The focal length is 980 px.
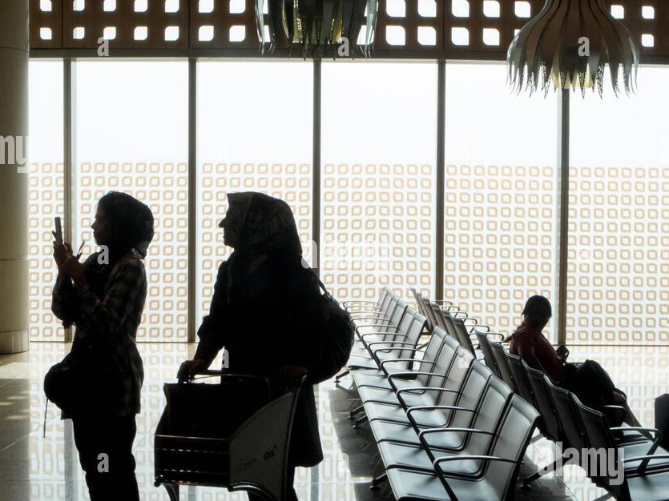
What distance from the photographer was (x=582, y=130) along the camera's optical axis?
13.1 meters

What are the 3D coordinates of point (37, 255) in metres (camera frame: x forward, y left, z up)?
(13.35, 4.04, -0.07)

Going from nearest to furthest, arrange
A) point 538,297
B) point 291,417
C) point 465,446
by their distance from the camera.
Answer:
point 291,417, point 465,446, point 538,297

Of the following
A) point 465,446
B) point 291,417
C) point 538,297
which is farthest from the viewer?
point 538,297

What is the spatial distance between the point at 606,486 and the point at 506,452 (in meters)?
0.53

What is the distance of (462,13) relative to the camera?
42.1 ft

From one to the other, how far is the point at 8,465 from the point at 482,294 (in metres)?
8.00

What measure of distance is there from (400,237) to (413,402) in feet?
23.3

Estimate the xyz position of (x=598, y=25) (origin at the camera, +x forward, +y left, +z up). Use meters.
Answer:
(6.68, -1.79, 1.53)

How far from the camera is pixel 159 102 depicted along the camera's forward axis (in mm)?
13067

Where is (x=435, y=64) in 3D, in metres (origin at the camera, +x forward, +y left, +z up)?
(13.02, -1.33, 2.45)

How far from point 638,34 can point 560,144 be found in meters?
1.73

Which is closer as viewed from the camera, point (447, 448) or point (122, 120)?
point (447, 448)

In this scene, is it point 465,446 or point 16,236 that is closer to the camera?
point 465,446

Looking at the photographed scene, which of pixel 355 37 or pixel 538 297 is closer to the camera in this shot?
pixel 355 37

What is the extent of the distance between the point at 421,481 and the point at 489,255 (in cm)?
900

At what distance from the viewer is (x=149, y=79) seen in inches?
516

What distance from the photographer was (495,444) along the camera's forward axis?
4.54m

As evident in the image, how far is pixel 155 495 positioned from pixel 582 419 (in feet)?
8.68

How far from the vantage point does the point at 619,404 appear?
5564mm

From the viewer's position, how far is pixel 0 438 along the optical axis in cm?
741

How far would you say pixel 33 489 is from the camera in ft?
19.5

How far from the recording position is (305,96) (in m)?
13.0
